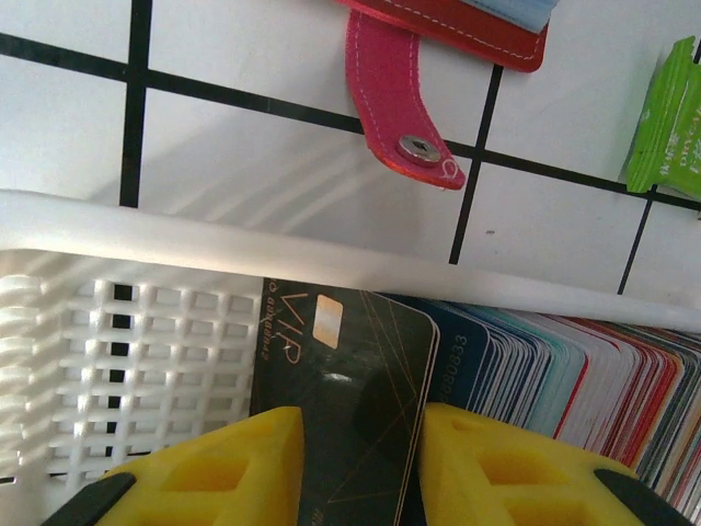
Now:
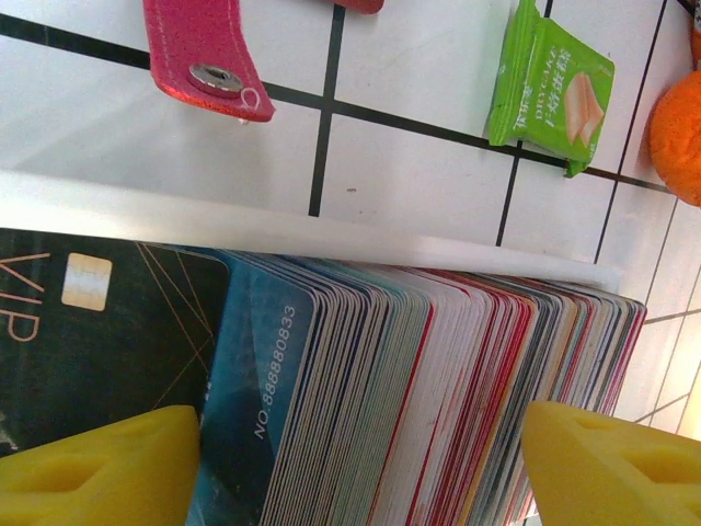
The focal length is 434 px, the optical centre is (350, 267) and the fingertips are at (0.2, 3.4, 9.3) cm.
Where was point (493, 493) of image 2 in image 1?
out of view
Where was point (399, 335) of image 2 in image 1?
[555, 384]
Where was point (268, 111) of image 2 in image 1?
[462, 179]
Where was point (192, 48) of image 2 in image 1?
[392, 119]
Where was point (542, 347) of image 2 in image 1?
[683, 403]
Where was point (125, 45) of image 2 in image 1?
[318, 108]
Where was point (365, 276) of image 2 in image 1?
[523, 325]
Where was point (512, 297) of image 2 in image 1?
[657, 352]
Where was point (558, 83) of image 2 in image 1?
out of view
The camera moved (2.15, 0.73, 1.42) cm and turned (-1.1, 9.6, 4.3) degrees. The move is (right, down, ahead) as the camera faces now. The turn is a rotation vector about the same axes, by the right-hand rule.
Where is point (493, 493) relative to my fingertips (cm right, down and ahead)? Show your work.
Same point in image 1: out of view, so can't triangulate
Depth ≈ 13.4 cm
Right of the camera = (x - centre x) · depth / focal length = (493 - 350) · 13.4 / 434 = 4.4 cm
Down from the camera = (y - centre y) · depth / focal length = (493 - 267) · 13.4 / 434 = 7.0 cm
From the fingertips = (right, down, depth) - fingertips = (4.4, 7.0, 13.4) - (0.2, 3.4, 9.3) = (4.2, 3.6, 4.1) cm
Between the fingers? no
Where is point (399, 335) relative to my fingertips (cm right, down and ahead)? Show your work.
Same point in image 1: (555, 384)
Lens distortion: small
With the camera's turn undone = (555, 384) rotated by (1.1, -9.6, -4.3) degrees = (478, 356)
Disparity in x = 478 - 399 = 79 px
Pixels from centre = 478 - 350 = 128 px
Depth = (focal length · move right - pixels from centre · move ahead) / disparity = (434 · 2.15 - 128 · 1.42) / 79 = (933.1 - 181.76) / 79 = 751.34 / 79 = 9.5 cm
Right of the camera = (x - centre x) · depth / focal length = (399 - 350) · 9.5 / 434 = 1.1 cm
Down from the camera = (y - centre y) · depth / focal length = (335 - 267) · 9.5 / 434 = 1.5 cm
From the fingertips = (right, down, depth) - fingertips = (1.1, 1.5, 9.5) - (0.2, 3.4, 9.3) = (0.9, -1.9, 0.2) cm
Between the fingers? maybe
